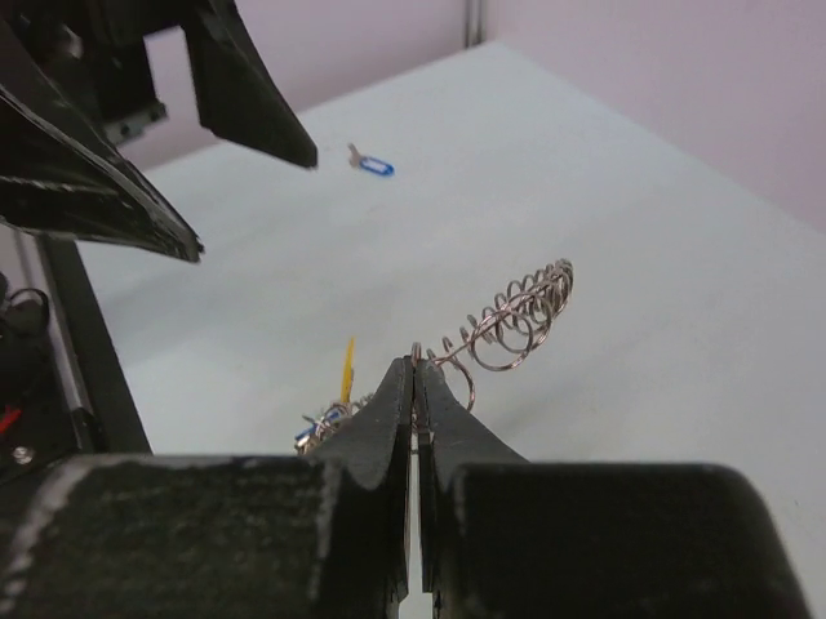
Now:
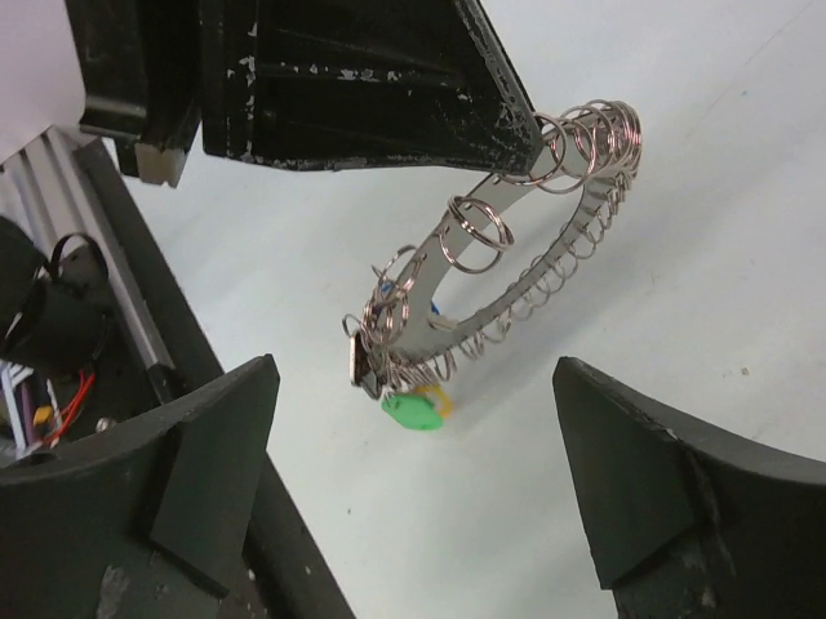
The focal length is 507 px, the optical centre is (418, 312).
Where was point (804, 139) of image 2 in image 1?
[576, 320]
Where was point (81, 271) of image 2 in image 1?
[24, 321]
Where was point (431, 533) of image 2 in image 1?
hidden
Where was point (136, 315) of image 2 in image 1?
[67, 365]
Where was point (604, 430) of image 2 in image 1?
on the gripper
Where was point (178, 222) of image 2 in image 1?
[121, 295]
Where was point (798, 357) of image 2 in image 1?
[548, 459]
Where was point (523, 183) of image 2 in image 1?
moved
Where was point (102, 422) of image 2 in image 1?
[21, 449]
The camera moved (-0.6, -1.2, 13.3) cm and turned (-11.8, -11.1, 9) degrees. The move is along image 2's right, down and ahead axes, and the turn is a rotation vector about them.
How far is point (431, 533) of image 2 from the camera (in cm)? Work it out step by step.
Match in image 1: hidden, so can't triangulate
Estimated depth ≈ 28.1 cm
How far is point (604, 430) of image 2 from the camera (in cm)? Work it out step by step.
Match in image 1: it moves with the camera, so can't triangulate
Estimated depth ≈ 11.1 cm
